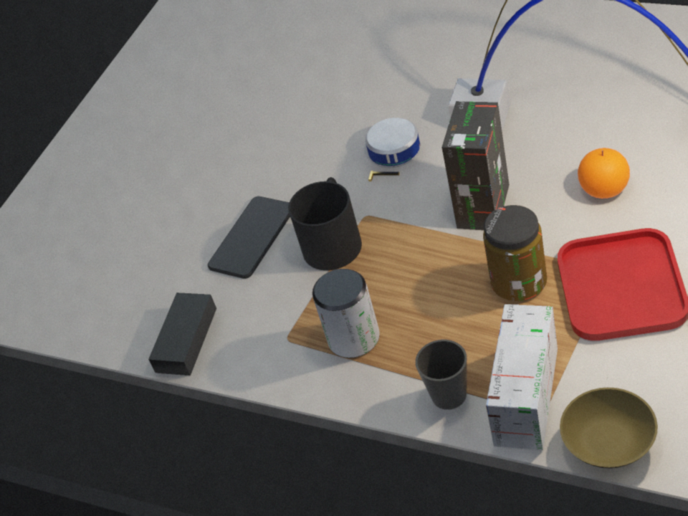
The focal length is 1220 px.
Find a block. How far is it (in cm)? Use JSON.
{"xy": [183, 334], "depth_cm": 173.7}
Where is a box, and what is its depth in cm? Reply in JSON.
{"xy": [522, 377], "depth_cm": 149.7}
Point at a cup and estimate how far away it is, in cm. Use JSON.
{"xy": [441, 366], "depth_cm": 160.5}
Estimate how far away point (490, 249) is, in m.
1.64
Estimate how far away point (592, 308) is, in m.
1.66
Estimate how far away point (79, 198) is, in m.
2.04
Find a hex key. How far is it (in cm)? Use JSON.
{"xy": [382, 173], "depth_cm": 192.3}
